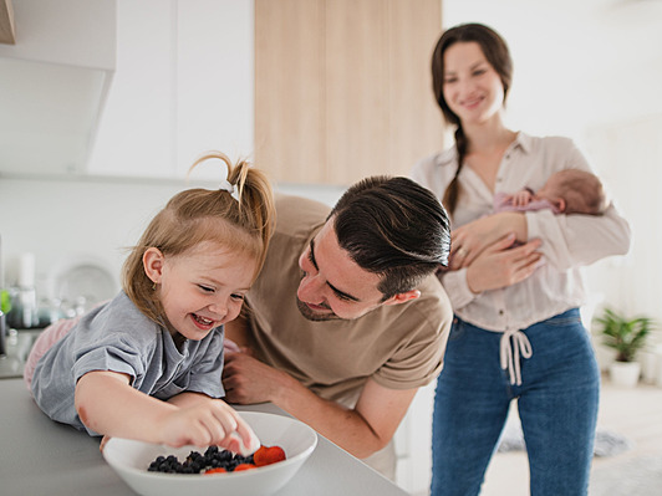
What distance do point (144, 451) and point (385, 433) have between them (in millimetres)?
671

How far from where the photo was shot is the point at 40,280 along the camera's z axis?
262cm

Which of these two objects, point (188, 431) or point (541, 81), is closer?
point (188, 431)

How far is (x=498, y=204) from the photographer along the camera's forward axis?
1.56m

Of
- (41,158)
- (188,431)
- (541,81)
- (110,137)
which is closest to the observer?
(188,431)

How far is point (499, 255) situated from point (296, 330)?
55 cm

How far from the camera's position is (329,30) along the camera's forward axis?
2921mm

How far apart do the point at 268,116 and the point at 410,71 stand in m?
0.83

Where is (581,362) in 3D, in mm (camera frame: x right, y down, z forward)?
(598, 273, 1400)

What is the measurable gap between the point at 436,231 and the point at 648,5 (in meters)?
3.81

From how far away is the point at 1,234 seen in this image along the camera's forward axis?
8.43 feet

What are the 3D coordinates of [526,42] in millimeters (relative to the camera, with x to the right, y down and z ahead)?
(1530, -1605, 4572)

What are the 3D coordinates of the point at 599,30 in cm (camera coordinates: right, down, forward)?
(194, -158, 426)

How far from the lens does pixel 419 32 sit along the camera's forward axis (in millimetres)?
3105

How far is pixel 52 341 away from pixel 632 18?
4.31 m

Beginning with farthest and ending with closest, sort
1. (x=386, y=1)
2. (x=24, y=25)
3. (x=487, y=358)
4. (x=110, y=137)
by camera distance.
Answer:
(x=386, y=1), (x=110, y=137), (x=487, y=358), (x=24, y=25)

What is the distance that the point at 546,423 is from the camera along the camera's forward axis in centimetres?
140

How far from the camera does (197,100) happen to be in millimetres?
2612

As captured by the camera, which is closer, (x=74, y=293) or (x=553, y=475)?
(x=553, y=475)

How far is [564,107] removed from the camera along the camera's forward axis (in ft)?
19.3

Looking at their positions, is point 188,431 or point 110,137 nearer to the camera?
point 188,431

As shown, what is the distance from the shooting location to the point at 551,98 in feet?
19.2

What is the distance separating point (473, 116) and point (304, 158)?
1414mm
